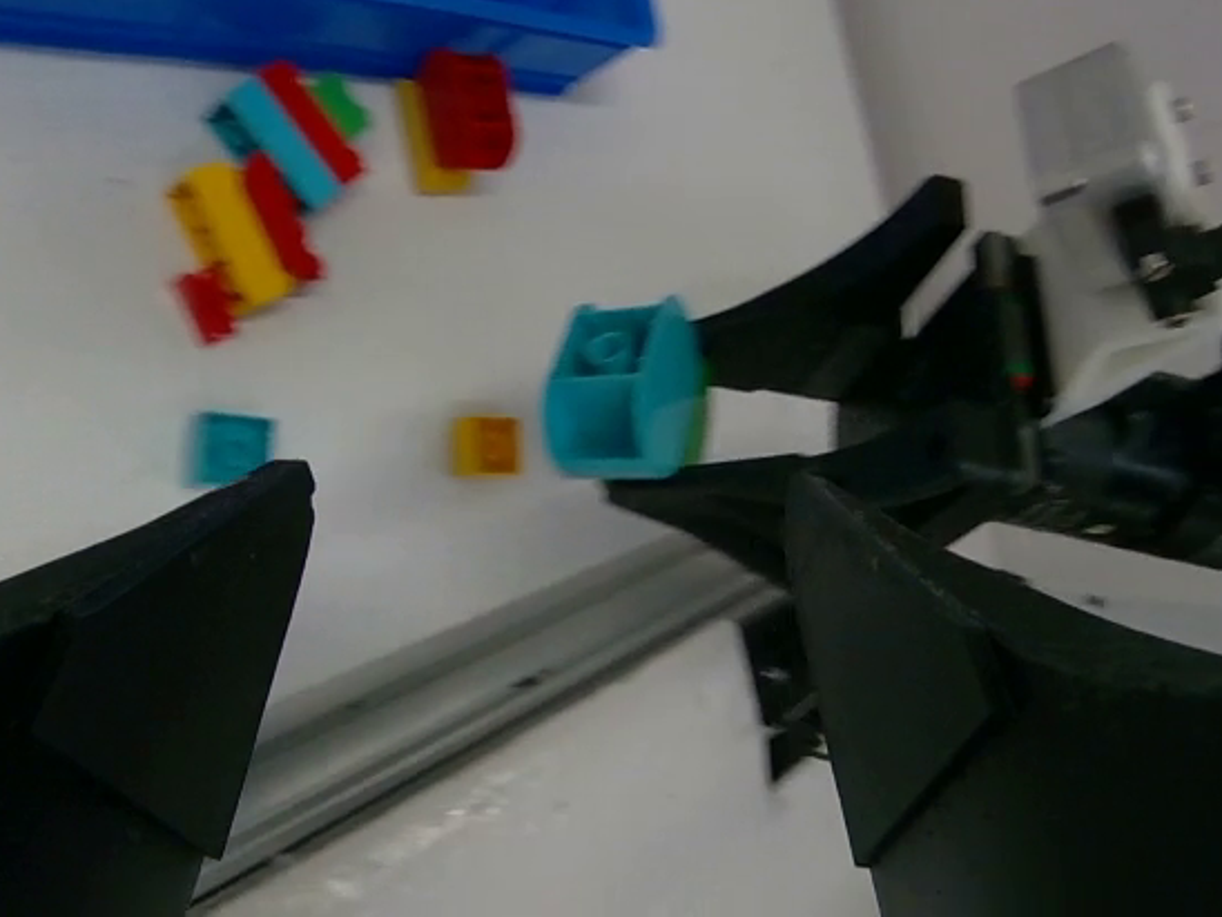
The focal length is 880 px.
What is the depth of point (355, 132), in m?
0.43
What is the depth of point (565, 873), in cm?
46.7
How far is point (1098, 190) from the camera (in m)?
0.18
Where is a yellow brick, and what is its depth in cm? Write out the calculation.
Position in the image: (485, 438)
Edge pixels: (453, 447), (520, 447)
Size in the image = 520 - 453 = 67 px
Physical size ~ 3.6 cm
Distance from the camera = focal length * physical size / size in the image = 880 * 3.6 / 67 = 47.3 cm
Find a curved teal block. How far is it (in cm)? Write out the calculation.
Position in the image: (625, 382)
Edge pixels: (624, 309), (624, 478)
Size in the image = 478 - 309 = 169 px
Physical size ~ 5.3 cm
Distance from the camera = focal length * physical size / size in the image = 880 * 5.3 / 169 = 27.6 cm
